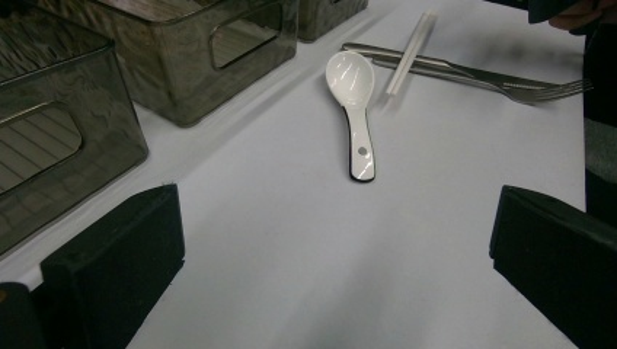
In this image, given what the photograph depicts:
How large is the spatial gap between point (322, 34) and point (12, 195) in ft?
0.993

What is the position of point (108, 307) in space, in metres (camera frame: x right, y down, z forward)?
(-0.040, 0.026, 0.062)

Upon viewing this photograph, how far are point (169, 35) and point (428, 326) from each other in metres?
0.215

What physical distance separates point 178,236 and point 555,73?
1.332 ft

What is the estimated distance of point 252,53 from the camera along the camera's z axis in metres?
0.255

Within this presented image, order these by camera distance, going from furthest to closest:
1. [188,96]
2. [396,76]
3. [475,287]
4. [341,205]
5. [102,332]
[396,76] > [188,96] > [341,205] > [475,287] > [102,332]

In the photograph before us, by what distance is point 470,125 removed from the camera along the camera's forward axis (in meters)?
0.262

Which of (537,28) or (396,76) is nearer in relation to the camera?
(396,76)

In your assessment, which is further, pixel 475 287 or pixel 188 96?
pixel 188 96

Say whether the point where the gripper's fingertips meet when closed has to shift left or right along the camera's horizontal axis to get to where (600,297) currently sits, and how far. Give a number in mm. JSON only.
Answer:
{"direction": "right", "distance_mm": 45}

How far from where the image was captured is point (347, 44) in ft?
1.088

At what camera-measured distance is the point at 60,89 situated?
15.1 cm

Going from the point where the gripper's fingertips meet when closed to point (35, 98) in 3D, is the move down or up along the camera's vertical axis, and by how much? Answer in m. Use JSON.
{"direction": "up", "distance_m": 0.043}

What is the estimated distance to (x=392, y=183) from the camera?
21.3 cm

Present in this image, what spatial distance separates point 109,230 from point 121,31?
187 millimetres

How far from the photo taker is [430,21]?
1.301 feet

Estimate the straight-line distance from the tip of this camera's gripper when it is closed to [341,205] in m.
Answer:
0.086

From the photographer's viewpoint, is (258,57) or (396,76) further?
(396,76)

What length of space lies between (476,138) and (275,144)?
15.9cm

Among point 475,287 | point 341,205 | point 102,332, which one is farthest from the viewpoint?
point 341,205

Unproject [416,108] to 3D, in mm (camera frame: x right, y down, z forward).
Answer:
(94, -58, 273)

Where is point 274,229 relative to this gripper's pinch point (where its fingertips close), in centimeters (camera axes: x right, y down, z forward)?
(-3.0, 2.4, 7.0)

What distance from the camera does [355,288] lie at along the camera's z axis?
0.163m

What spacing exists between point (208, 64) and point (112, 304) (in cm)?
19.2

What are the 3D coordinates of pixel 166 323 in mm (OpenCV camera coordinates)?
(-66, 69, 145)

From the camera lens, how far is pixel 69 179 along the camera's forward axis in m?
0.171

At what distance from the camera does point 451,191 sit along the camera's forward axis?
212 millimetres
